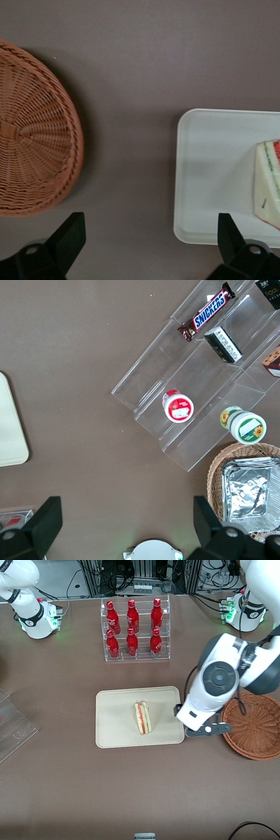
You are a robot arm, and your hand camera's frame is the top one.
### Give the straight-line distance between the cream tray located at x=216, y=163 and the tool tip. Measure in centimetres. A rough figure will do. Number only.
26

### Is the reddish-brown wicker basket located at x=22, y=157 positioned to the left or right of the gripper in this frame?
left

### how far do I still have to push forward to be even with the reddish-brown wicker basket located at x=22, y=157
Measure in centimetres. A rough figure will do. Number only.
24

